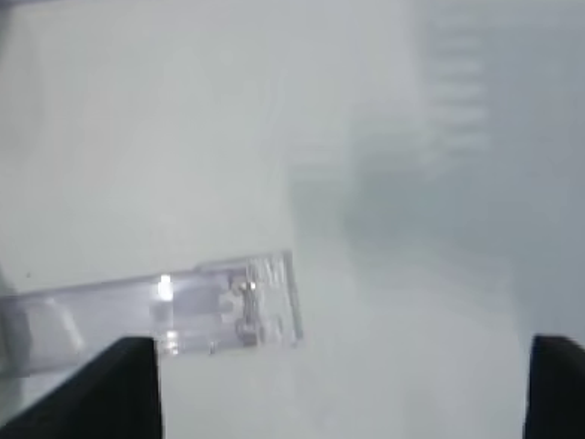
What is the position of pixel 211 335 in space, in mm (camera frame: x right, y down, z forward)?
(-33, 47, 300)

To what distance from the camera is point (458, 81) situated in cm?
27.9

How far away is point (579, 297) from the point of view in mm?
288

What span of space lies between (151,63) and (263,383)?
0.135 m

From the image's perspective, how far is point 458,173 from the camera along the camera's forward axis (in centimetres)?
28.4

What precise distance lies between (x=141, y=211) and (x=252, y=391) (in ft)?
0.285

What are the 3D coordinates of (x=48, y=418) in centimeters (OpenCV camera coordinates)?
(-3.0, 2.4, 9.2)

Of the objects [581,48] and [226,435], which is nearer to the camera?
[581,48]

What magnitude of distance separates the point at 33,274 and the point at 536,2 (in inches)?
8.79

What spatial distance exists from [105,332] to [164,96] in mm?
98

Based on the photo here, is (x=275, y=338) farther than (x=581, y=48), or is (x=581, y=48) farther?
(x=275, y=338)

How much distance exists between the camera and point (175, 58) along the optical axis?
285 millimetres

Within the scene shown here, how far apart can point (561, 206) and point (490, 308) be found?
0.163ft

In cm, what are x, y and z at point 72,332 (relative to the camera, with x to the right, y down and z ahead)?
(-8.9, 4.6, 30.4)

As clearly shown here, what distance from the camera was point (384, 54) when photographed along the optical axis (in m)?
0.279

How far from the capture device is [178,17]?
28.2cm

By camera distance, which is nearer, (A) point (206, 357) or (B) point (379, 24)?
(B) point (379, 24)

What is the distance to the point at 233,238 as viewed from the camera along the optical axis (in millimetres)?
294

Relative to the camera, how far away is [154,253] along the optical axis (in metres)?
0.297

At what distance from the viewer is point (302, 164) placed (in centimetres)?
28.8

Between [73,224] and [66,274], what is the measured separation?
0.020 metres
